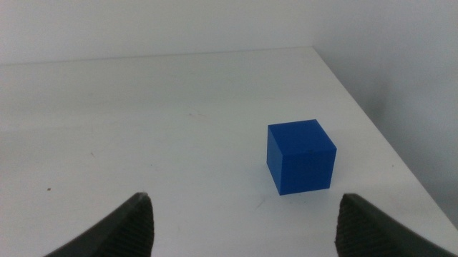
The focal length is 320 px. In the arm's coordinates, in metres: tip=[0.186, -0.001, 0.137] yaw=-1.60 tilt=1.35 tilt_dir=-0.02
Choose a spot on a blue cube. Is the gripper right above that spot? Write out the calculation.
Blue cube: at (302, 156)
Going straight down, the gripper lands: below the image
Error right in the image ≈ 0.056 m
Error up in the image ≈ 0.147 m
Image right, in the arm's axes = (cos(yaw), sin(yaw)) = (cos(-1.60), sin(-1.60)) = (-0.029, -1.000)
Image up, in the arm's axes = (-sin(yaw), cos(yaw)) = (1.000, -0.029)
Move = error right · image right + error up · image up = 0.056 · (-0.029, -1.000) + 0.147 · (1.000, -0.029) = (0.145, -0.060) m
New position = tip + move = (0.186, -0.001) + (0.145, -0.060) = (0.331, -0.061) m
Distance to move = √(0.145² + (-0.060)²) = 0.157 m
Lined up (within 0.02 m)? 0.157 ≥ 0.02, so no
